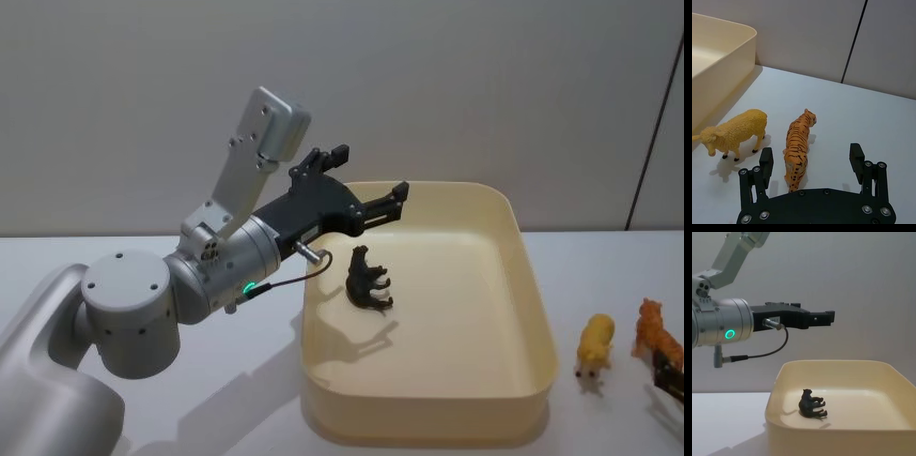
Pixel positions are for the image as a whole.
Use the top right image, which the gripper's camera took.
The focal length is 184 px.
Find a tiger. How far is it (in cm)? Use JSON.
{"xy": [798, 149], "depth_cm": 18.7}
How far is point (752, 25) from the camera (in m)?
0.382
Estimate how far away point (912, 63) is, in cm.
39.2
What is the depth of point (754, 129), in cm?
21.3
